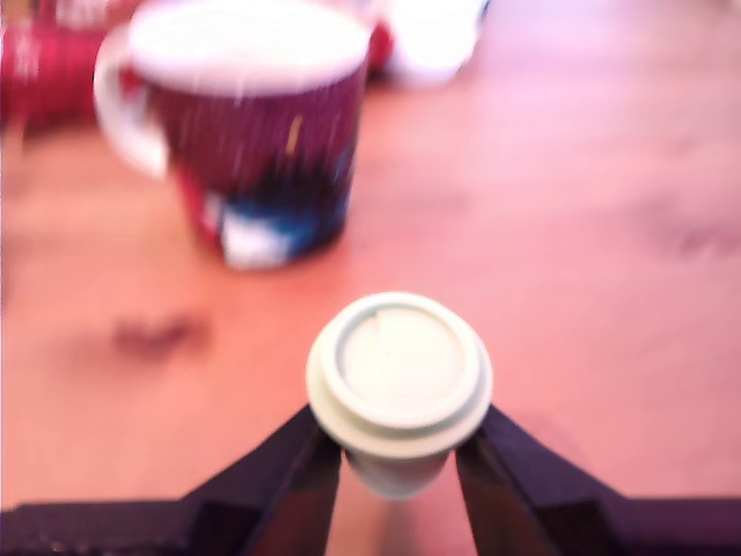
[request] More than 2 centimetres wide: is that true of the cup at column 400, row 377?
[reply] Yep
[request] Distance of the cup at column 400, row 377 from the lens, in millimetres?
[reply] 97
